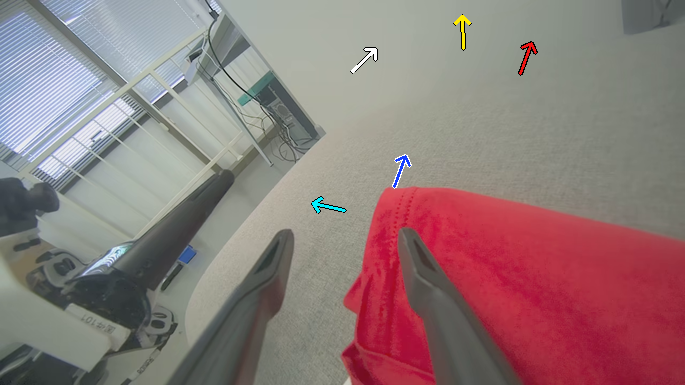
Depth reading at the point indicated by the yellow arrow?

53.1 centimeters.

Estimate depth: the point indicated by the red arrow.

49.3 centimeters.

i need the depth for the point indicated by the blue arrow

29.5 centimeters.

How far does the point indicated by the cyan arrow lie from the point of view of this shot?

35.8 centimeters.

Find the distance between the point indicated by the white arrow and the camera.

71.6 centimeters.

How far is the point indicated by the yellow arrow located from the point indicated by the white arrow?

24.6 centimeters.

